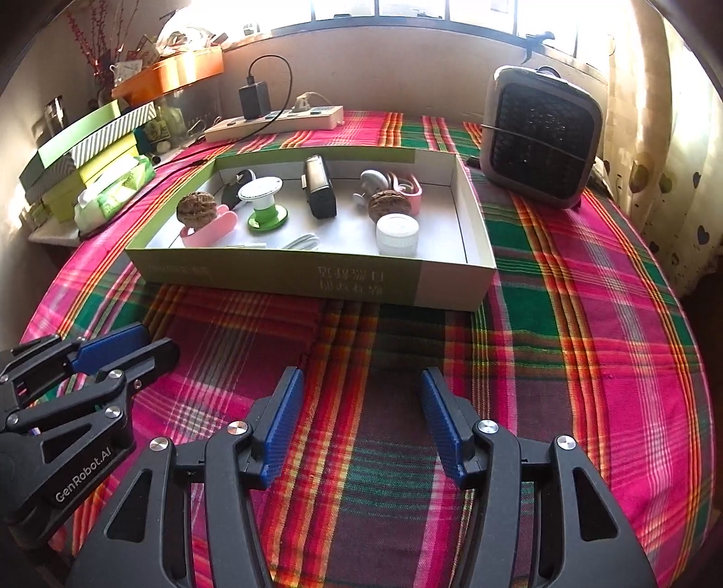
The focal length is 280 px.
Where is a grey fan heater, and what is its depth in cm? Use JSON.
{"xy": [540, 136], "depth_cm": 17.6}
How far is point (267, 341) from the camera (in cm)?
14.1
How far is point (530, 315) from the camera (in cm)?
14.6
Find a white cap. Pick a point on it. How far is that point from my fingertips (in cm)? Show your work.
Where the fingertips would meet: at (361, 380), depth ≈ 12.9 cm
White cap: at (397, 232), depth ≈ 16.2 cm
Forward = object depth - fingertip depth = 16.2 - 12.9 = 3.3 cm
Right of the fingertips ≈ 2.2 cm
Down from the fingertips ≈ -7.9 cm
Total distance = sqrt(forward^2 + right^2 + down^2) = sqrt(3.3^2 + 2.2^2 + (-7.9)^2) = 8.8 cm
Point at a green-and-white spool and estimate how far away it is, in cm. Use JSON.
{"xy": [264, 201], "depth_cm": 18.2}
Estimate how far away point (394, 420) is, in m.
0.115
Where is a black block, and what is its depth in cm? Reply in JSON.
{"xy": [320, 192], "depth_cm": 18.6}
